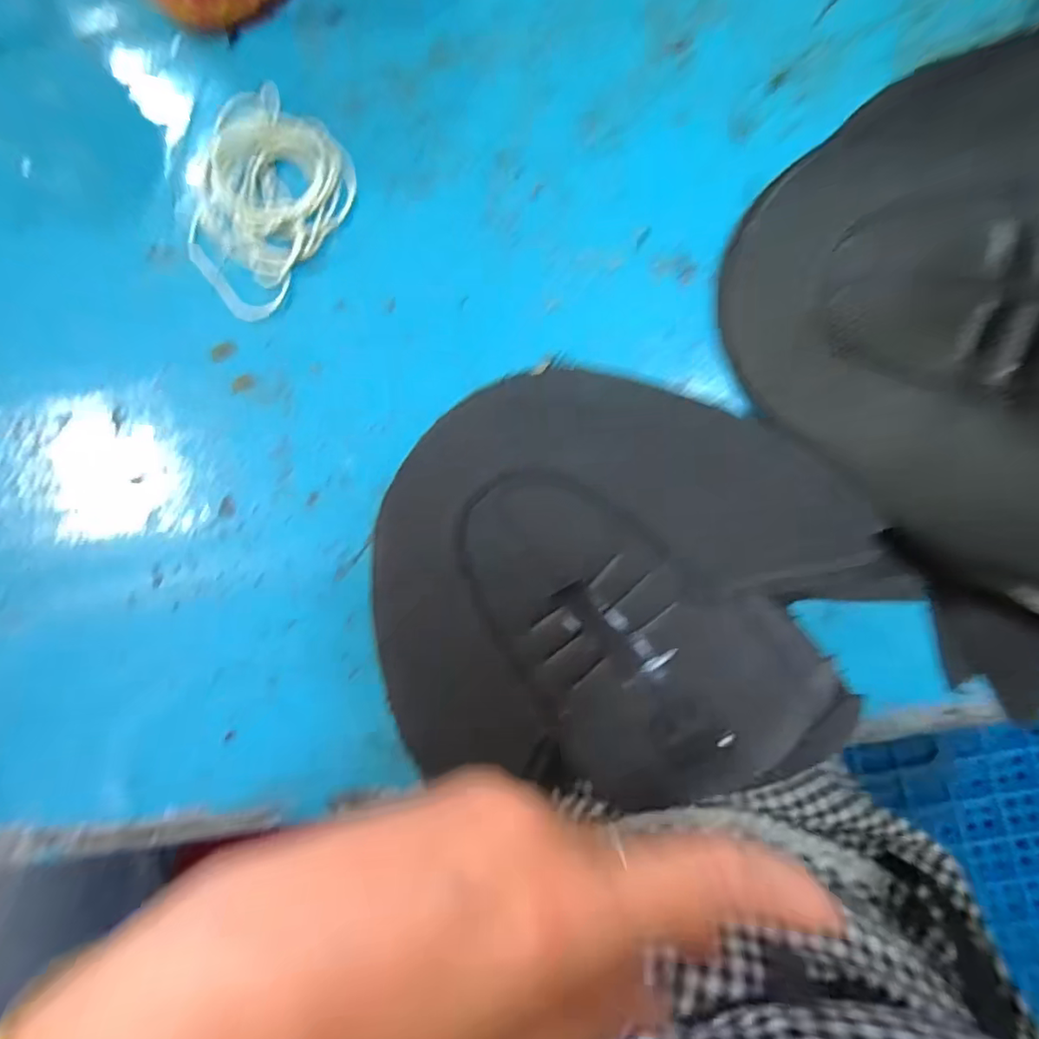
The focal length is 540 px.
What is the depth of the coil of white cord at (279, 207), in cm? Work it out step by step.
Opposite edges: (317, 122), (202, 277)
Real size ≈ 9.9 cm
Size in pixels = √((317 − 202)² + (277 − 122)²) = 193 px
Depth = focal length × real size ÷ size in pixels = 540 × 9.9 ÷ 193 = 27.7 cm
